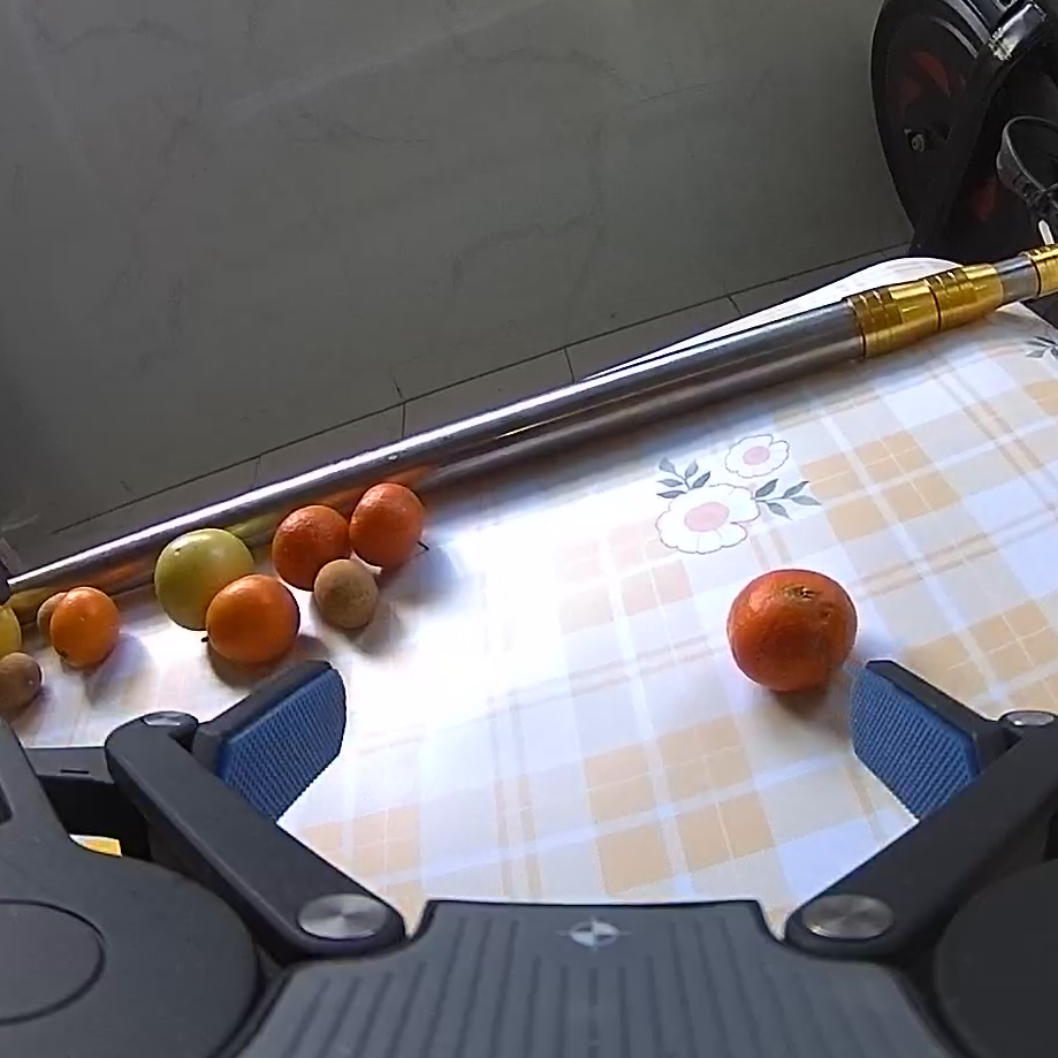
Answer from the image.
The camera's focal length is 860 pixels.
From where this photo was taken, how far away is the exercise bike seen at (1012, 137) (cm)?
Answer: 58.5 centimeters
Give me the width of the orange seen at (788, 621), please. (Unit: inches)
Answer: 1.5 inches
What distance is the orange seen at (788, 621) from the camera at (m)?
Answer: 0.238 meters
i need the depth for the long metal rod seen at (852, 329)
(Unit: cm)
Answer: 37.1 centimeters
